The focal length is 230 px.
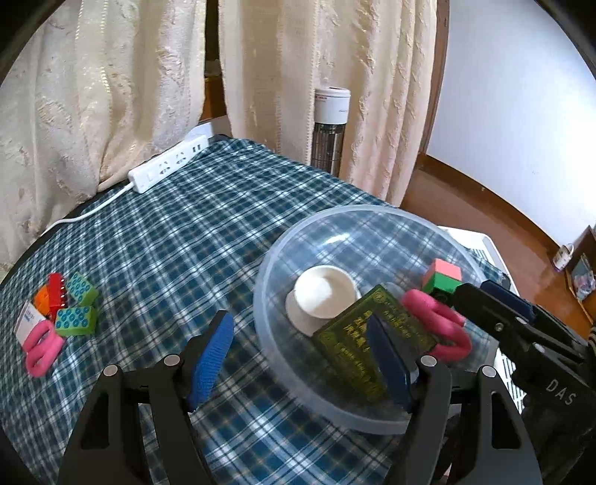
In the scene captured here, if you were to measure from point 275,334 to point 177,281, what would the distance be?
129 millimetres

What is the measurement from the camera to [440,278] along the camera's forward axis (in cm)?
18.1

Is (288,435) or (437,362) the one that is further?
(288,435)

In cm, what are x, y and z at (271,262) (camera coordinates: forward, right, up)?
(19.0, -2.3, -0.8)

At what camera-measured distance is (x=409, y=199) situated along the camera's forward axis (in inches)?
66.12

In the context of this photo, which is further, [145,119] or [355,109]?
[355,109]

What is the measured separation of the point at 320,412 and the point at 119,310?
0.217m

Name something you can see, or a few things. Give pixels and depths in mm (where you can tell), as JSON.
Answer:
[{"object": "green box", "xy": [357, 335], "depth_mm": 143}, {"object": "checked bench", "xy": [179, 239], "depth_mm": 254}, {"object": "white cup", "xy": [323, 291], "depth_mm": 193}, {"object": "clear bowl", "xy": [283, 239]}]

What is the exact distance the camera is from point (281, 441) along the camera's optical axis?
12.1 cm

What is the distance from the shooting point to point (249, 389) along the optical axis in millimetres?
149

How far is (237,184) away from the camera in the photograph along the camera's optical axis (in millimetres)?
341

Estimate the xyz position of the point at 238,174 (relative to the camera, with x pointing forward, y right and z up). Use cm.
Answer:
(36.2, -10.2, 13.2)

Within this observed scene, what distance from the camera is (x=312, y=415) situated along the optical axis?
13.6 cm

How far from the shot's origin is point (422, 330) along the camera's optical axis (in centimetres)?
13.8

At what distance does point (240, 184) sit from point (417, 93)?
117.9 centimetres

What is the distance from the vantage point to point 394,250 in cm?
24.8

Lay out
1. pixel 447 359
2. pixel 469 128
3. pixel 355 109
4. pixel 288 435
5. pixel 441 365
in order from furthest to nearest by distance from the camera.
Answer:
pixel 469 128, pixel 355 109, pixel 447 359, pixel 288 435, pixel 441 365

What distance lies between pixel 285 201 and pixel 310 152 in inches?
14.62
